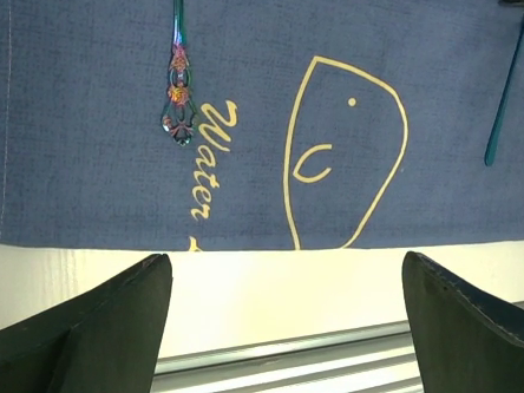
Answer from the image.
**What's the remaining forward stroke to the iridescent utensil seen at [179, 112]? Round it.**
About 16 cm.

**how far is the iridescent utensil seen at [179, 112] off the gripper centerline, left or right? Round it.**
Left by 7 cm.

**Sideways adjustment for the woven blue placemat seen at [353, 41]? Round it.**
Right by 5 cm.

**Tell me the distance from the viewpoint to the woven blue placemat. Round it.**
About 35 cm.

